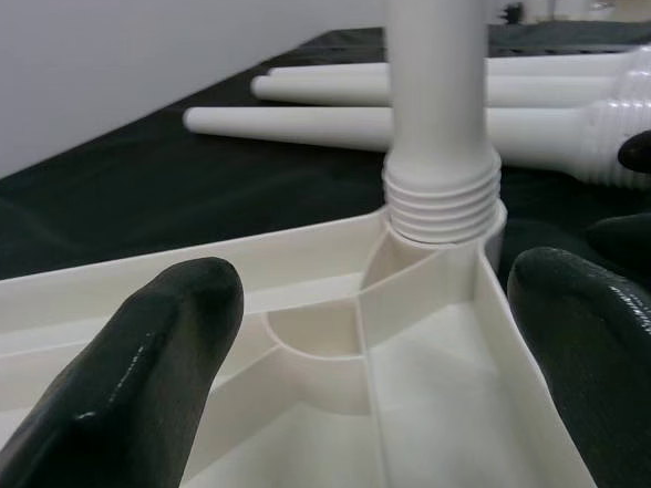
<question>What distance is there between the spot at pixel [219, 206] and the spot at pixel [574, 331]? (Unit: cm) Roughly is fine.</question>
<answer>My estimate is 26 cm.</answer>
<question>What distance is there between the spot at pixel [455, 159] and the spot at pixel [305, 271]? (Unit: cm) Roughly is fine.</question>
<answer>My estimate is 9 cm.</answer>
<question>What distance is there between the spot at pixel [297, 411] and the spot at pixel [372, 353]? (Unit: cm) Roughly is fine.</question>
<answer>My estimate is 3 cm.</answer>
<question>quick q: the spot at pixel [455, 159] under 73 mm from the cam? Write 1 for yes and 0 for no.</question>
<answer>0</answer>
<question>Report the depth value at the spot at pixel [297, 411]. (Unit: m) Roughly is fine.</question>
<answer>About 0.16 m.</answer>
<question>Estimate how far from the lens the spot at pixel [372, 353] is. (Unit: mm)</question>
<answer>It's about 172 mm away.</answer>
